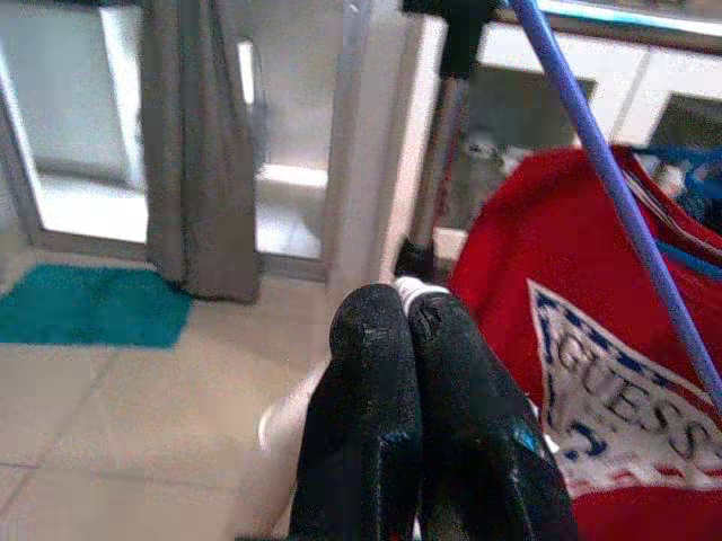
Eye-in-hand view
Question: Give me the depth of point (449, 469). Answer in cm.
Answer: 6.0

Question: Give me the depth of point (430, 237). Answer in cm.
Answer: 37.1

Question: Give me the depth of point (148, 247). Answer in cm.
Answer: 121.4

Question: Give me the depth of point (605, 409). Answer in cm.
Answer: 42.5

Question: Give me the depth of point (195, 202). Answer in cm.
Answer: 112.3

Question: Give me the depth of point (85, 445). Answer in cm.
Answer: 94.7

